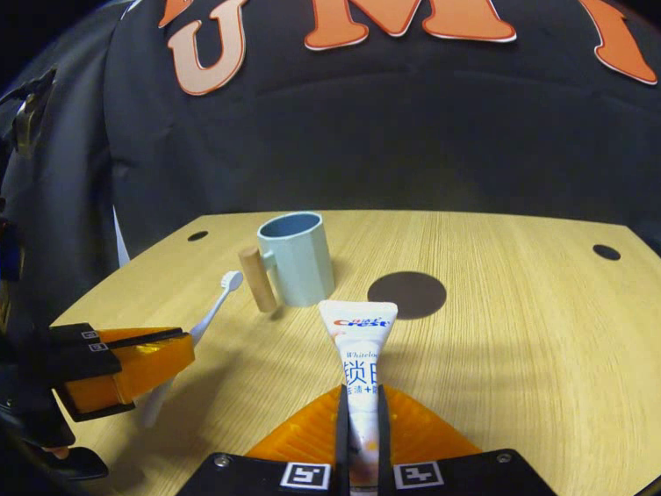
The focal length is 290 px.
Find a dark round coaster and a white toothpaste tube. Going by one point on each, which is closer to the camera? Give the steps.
Dark round coaster: pixel (412, 289), depth ≈ 36.9 cm
White toothpaste tube: pixel (357, 319), depth ≈ 17.2 cm
Compare the depths: 17.2 < 36.9
Closer: white toothpaste tube
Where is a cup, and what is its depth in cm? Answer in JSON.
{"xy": [290, 252], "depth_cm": 30.6}
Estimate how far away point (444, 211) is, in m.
0.566
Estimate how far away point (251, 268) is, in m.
0.294
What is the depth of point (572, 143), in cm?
34.4
